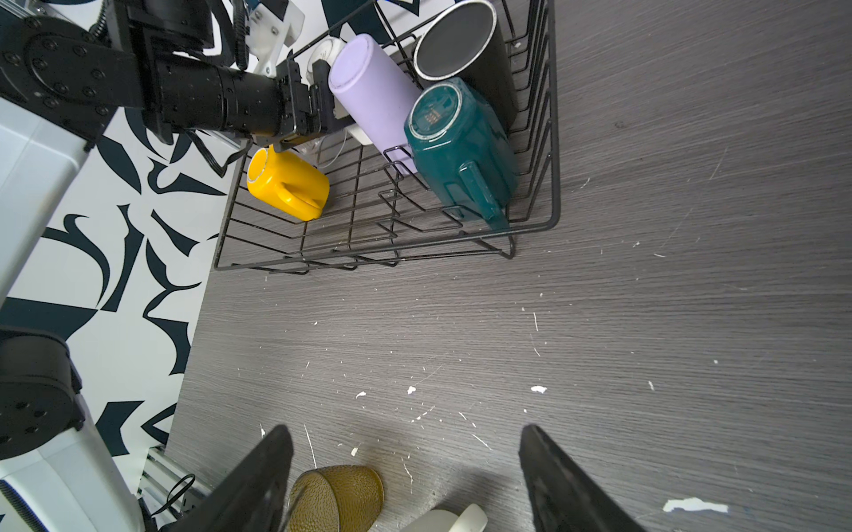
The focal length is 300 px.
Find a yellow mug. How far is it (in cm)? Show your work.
Position in the image: (285, 181)
Endpoints: (276, 207), (300, 158)
Size in pixels = √((300 − 276)² + (207 − 158)²) = 55 px
Actual size ≈ 7.3 cm
Depth = focal length × actual size ÷ size in pixels = 300 × 7.3 ÷ 55 = 39.8 cm
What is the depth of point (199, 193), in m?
0.737
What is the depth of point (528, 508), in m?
0.252
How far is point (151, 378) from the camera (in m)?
0.634
